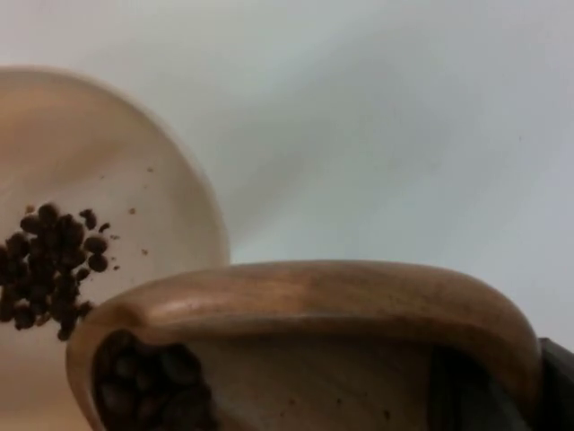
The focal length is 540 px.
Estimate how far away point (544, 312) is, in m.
0.366
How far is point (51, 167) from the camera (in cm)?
29.8
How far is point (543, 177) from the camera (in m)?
0.369
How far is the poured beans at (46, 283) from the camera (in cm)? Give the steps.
Physical size ≈ 6.0 cm
Endpoints: (36, 325), (64, 213)
Apparent size = √((64 − 36)² + (325 − 213)²) = 115 px
Depth = focal length × physical size / apparent size = 540 × 6.0 / 115 = 28.2 cm
